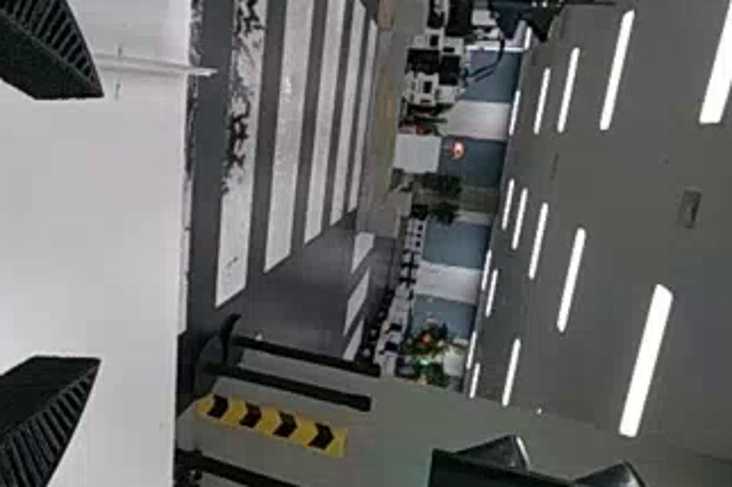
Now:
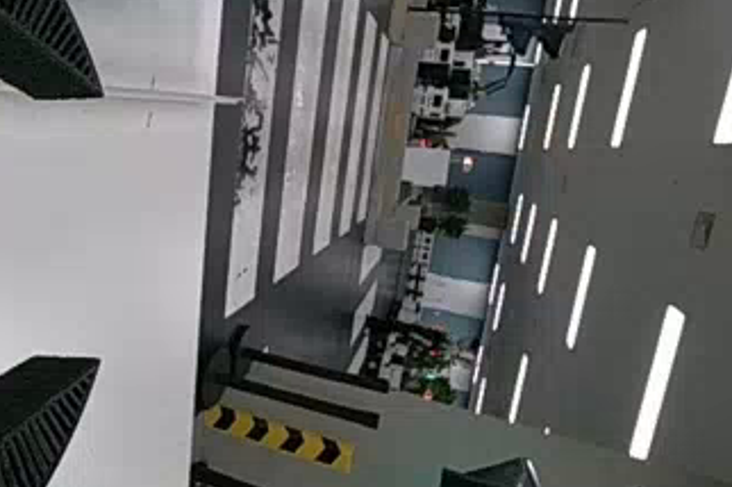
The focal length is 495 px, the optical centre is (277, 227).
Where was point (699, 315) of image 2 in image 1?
[687, 296]
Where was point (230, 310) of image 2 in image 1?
[221, 300]
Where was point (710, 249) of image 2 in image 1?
[697, 228]
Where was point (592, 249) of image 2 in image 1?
[582, 232]
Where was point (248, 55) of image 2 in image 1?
[234, 41]
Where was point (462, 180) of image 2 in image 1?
[453, 167]
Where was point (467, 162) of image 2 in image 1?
[458, 149]
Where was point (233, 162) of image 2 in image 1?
[219, 150]
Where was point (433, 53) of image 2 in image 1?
[422, 39]
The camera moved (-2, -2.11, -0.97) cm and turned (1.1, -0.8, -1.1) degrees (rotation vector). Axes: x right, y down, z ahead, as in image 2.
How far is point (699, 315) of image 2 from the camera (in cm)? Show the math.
Same point in image 1: (687, 296)
Lens distortion: small
Corrected for the turn = (687, 296) rotated by (-1.1, 0.8, 1.1) degrees = (699, 315)
Disparity in x = 699 - 699 = 0 px, too small to triangulate
Estimated depth ≈ 319.7 cm
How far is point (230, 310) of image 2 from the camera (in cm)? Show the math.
Same point in image 1: (221, 300)
Lens distortion: small
Corrected for the turn = (221, 300) rotated by (-1.1, 0.8, 1.1) degrees = (226, 309)
Disparity in x = 226 - 230 = -4 px, too small to triangulate
Estimated depth ≈ 276.6 cm
